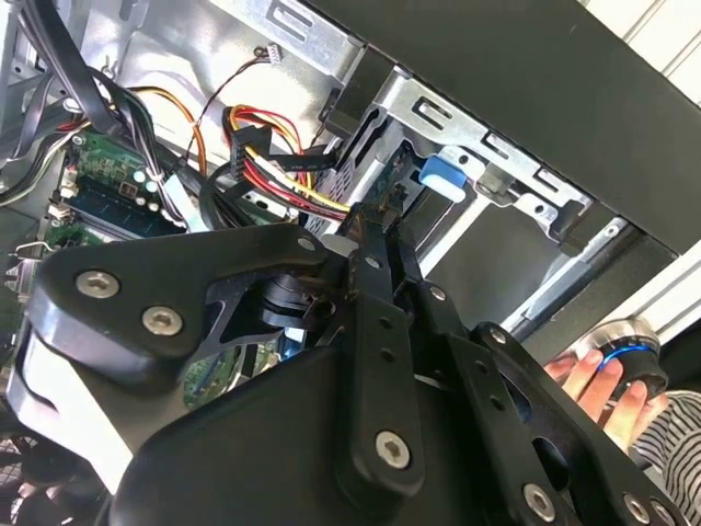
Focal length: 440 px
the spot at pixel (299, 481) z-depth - 0.059 m
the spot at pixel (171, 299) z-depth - 0.075 m
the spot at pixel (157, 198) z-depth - 0.300 m
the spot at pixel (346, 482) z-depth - 0.060 m
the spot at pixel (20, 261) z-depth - 0.305 m
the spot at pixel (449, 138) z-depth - 0.132 m
